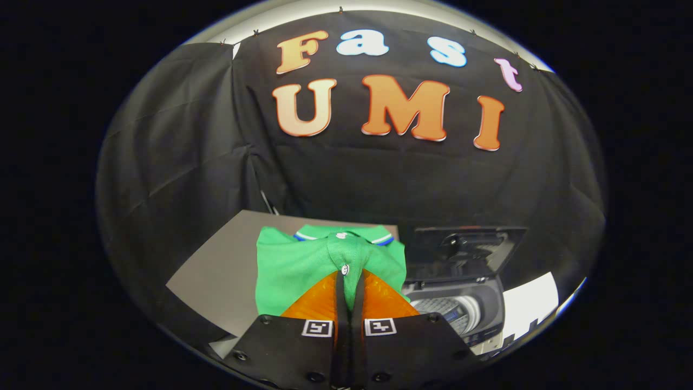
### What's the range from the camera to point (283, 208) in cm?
~113.7 centimeters.

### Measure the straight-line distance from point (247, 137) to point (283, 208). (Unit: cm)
~58.4 centimeters.

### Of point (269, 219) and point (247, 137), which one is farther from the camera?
Point (247, 137).

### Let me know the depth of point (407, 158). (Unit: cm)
~76.9 centimeters.

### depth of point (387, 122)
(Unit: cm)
~69.6 centimeters.

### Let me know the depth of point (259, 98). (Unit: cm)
~70.6 centimeters.

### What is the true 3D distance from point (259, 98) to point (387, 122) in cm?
~70.5 centimeters.

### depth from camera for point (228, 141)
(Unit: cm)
~73.9 centimeters.

